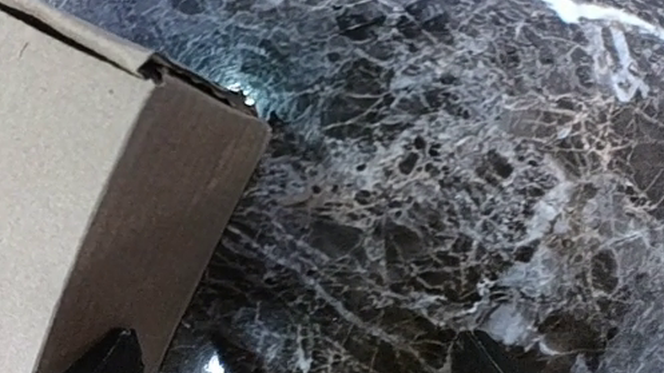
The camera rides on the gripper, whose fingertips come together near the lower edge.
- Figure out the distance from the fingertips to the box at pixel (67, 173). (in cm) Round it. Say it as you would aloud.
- six centimetres
